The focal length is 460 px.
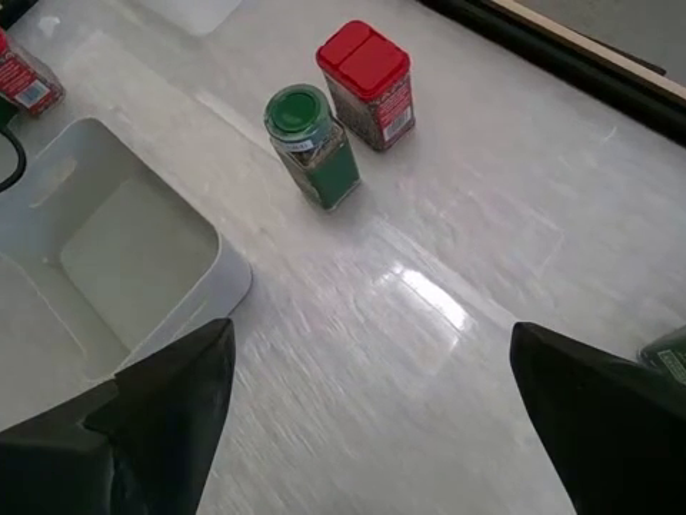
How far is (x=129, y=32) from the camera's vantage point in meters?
0.527

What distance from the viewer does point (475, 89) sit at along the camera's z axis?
411 millimetres

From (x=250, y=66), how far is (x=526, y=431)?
0.412 metres

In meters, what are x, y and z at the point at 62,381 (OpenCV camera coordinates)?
(-0.248, 0.109, 0.401)

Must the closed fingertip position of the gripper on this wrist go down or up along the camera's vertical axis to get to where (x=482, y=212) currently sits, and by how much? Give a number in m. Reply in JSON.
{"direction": "up", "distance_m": 0.055}

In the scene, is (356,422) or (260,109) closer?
(356,422)

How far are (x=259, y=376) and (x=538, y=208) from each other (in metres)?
0.255

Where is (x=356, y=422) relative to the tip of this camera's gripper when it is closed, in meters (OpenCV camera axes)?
(0.002, 0.102, 0.232)

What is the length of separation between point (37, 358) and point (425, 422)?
34.7 cm

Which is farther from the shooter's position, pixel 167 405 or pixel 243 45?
pixel 243 45

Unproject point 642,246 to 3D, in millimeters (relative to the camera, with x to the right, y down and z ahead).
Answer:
(217, -8, 340)

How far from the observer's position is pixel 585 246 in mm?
348

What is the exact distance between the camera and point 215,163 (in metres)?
0.442

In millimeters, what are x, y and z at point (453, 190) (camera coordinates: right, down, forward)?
(90, -54, 384)

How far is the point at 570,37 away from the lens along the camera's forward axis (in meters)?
0.391

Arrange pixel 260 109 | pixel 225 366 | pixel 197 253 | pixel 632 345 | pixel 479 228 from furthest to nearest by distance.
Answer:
1. pixel 260 109
2. pixel 197 253
3. pixel 479 228
4. pixel 632 345
5. pixel 225 366

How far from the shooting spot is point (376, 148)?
1.329ft

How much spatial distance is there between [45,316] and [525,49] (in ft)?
1.631

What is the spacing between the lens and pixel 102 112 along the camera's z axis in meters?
0.496

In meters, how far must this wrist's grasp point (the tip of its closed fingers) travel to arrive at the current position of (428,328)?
0.252

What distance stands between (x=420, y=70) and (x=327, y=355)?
26.9 centimetres

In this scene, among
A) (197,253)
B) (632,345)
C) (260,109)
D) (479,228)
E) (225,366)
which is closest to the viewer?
(225,366)

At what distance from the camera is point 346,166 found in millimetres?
358

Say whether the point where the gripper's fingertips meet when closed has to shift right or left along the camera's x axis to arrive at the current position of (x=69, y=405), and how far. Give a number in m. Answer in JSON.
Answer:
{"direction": "left", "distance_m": 0.047}

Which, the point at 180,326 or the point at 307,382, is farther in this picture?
the point at 307,382

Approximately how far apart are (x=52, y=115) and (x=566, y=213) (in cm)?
53.4

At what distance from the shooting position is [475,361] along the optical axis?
1.110 feet
